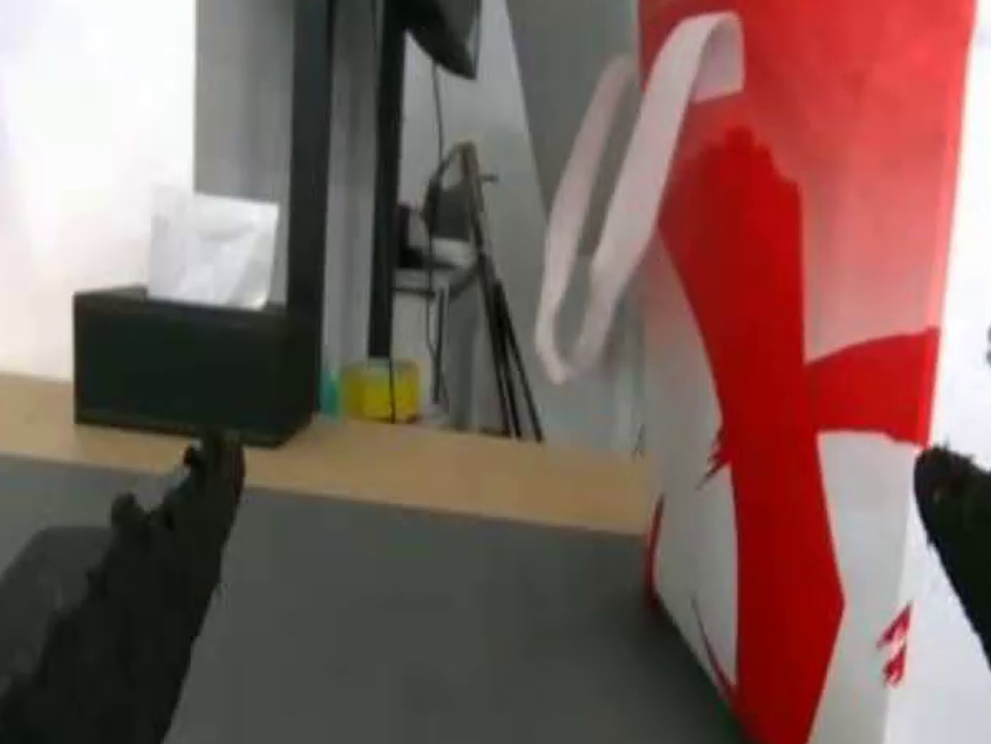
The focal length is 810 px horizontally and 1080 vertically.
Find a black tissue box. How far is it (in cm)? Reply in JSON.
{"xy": [158, 367], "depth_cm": 75.5}
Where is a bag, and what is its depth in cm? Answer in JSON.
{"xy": [965, 163], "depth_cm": 26.2}
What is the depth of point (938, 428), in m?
0.265
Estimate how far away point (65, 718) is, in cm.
7.7
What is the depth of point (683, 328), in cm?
35.9
